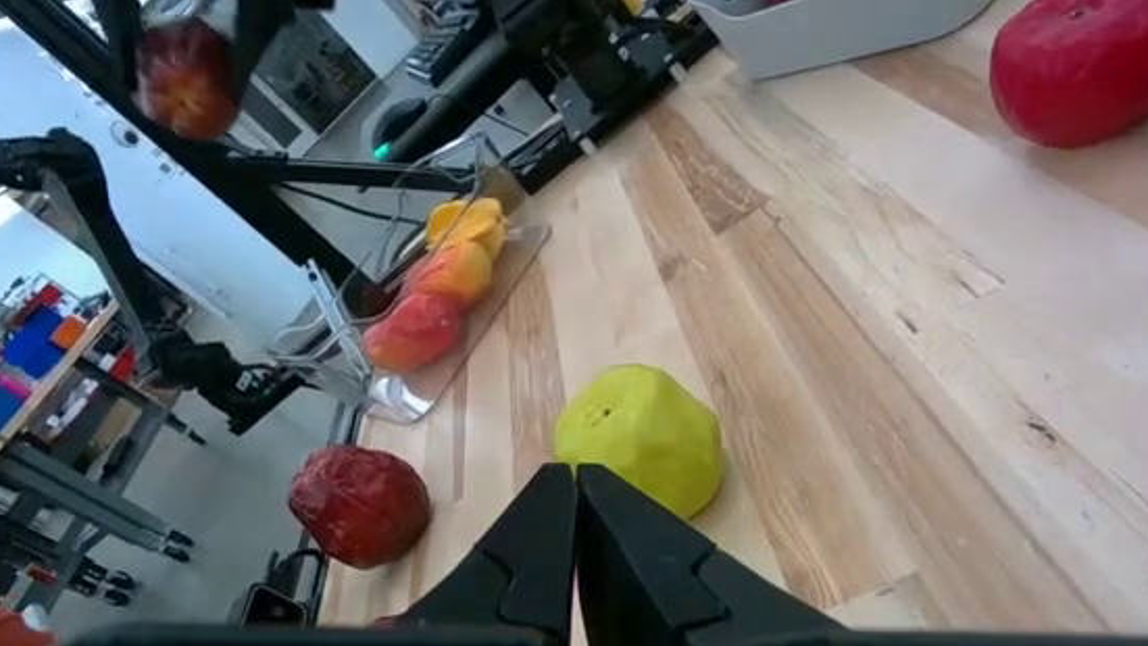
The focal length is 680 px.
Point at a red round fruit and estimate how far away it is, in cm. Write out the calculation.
Pixel: (357, 488)
Edges: (312, 454), (408, 550)
Size in the image = √((408 − 312)² + (550 − 454)²) = 136 px
Physical size ≈ 8.7 cm
Distance = focal length × physical size ÷ size in the image = 680 × 8.7 ÷ 136 = 43.5 cm
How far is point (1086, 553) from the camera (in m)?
0.20
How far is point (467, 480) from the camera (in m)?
0.46
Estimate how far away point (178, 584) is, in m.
3.13
